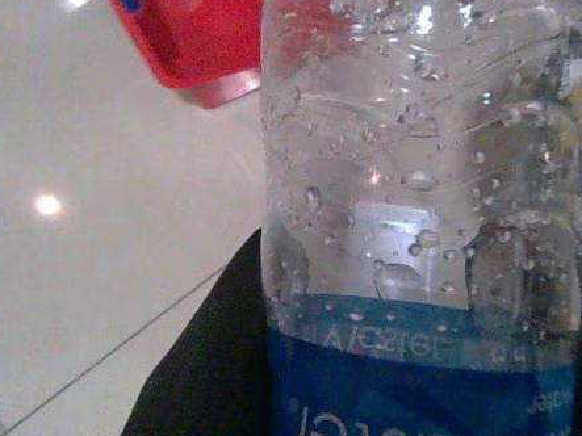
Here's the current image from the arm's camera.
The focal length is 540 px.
quick q: pixel [128, 349] under 100 centimeters from the cam? (yes/no) -> Yes.
What is the true 3D distance from pixel [120, 251] to pixel [49, 369]? -> 15.9 centimeters.
Could you check which is nearer to the camera, pixel [468, 406] or pixel [49, 369]? -> Pixel [468, 406].
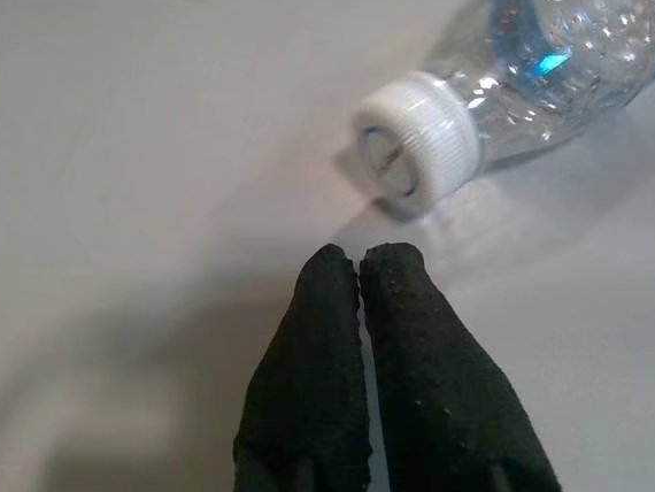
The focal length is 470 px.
quick q: pixel [399, 354] under 3 centimeters from the cam? (yes/no) -> No.
What is the true 3D distance from pixel [399, 354] to pixel [336, 316]? -> 1.1 centimeters.
Could you check which is nearer to the camera, pixel [411, 390] or pixel [416, 177]? -> Pixel [411, 390].
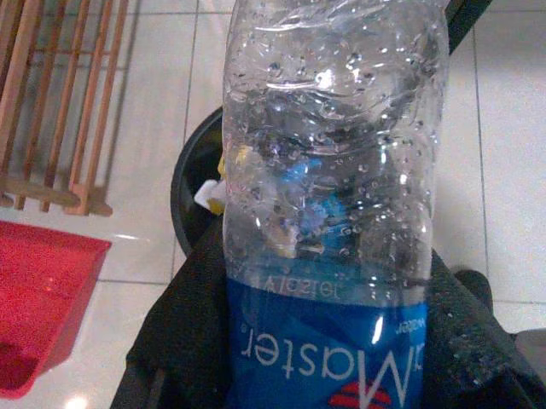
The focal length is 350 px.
quick q: the bin at [189, 170] under 30 centimeters from the cam? (yes/no) -> No.
What is the true 3D distance from the bin at [189, 170] to pixel [361, 209]? -> 36.2 centimeters.
Could you check which is nearer to the camera, pixel [361, 209] or pixel [139, 169]? -> Pixel [361, 209].
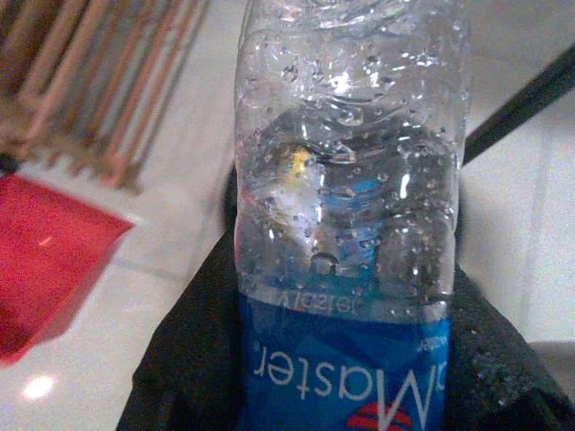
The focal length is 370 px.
quick q: pixel [119, 65] under 100 centimeters from the cam? (yes/no) -> Yes.
What is the true 3D distance from pixel [162, 250] to pixel [142, 86]? -> 28.5 centimeters.
Could you check which is nearer to the camera, pixel [190, 294] or pixel [162, 250]? -> Pixel [190, 294].
